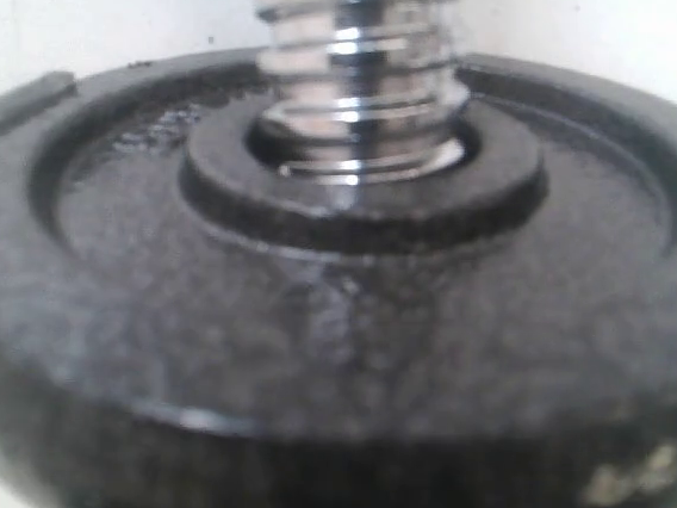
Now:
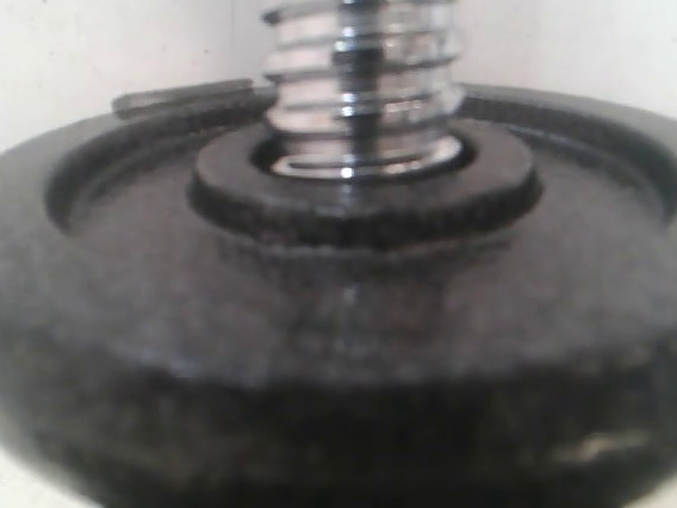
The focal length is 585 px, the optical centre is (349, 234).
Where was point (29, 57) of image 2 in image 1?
out of view
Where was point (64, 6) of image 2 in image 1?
out of view
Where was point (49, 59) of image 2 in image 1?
out of view
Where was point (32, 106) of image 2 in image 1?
out of view
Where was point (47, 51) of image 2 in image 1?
out of view
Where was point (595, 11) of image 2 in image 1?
out of view
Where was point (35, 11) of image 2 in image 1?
out of view
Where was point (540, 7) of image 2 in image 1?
out of view
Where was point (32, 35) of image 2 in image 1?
out of view
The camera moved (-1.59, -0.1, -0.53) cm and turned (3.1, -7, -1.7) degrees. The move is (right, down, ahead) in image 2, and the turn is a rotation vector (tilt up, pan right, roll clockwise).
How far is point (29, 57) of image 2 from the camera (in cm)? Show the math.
Same point in image 1: out of view, so can't triangulate
Estimated depth: about 11.7 cm
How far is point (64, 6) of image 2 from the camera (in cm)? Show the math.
Same point in image 1: out of view, so can't triangulate
Estimated depth: about 11.4 cm
